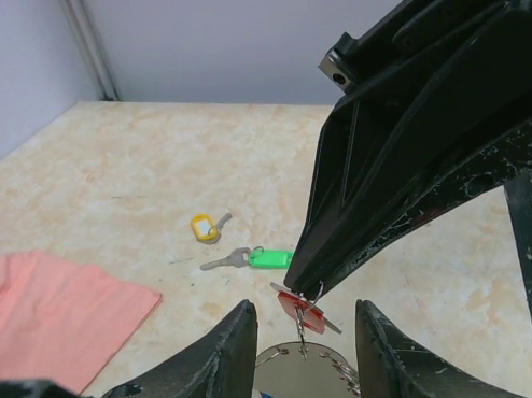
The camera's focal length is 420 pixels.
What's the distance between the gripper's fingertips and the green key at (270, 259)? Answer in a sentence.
The distance from the fingertips to the green key at (270, 259) is 10.7 inches.

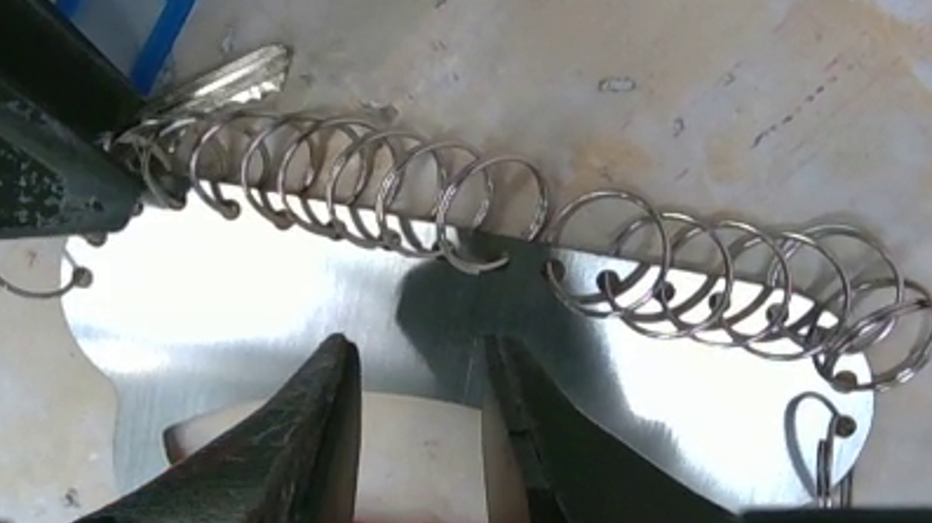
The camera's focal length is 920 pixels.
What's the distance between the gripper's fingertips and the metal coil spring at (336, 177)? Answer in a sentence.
The distance from the fingertips to the metal coil spring at (336, 177) is 1.6 inches.

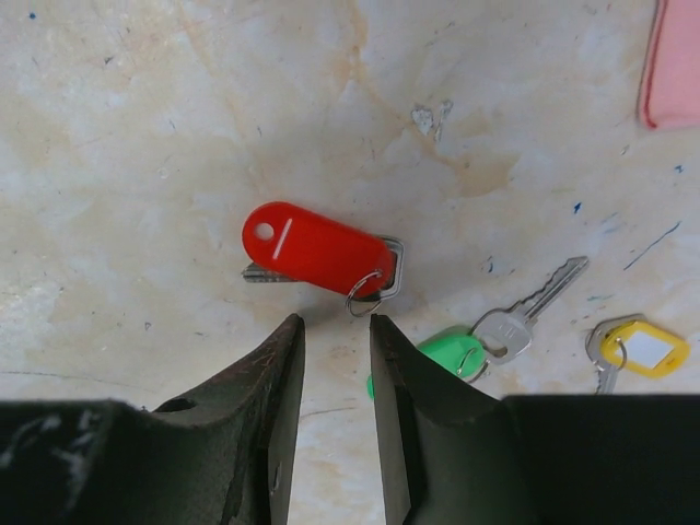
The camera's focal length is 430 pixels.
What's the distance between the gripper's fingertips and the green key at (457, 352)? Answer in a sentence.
The distance from the fingertips to the green key at (457, 352) is 1.9 inches.

